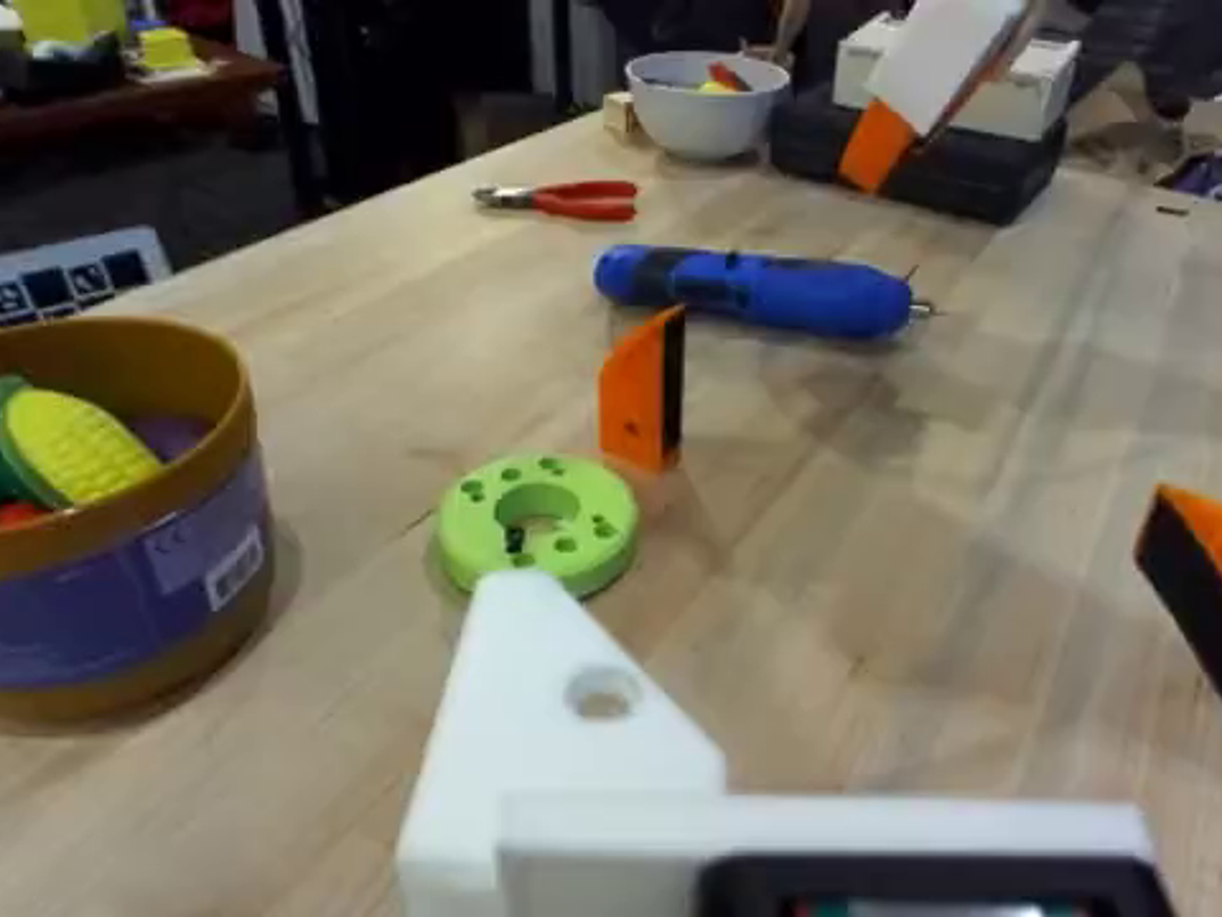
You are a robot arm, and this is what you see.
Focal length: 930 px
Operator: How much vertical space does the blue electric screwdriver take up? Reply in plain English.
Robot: It stands 0.042 meters high.
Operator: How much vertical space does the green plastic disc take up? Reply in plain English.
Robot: Its top is 0.026 meters up.
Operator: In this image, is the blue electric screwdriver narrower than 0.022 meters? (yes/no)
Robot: no
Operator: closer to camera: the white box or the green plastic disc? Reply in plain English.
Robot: The green plastic disc is nearer.
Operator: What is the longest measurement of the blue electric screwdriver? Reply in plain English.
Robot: About 0.226 meters, I think.
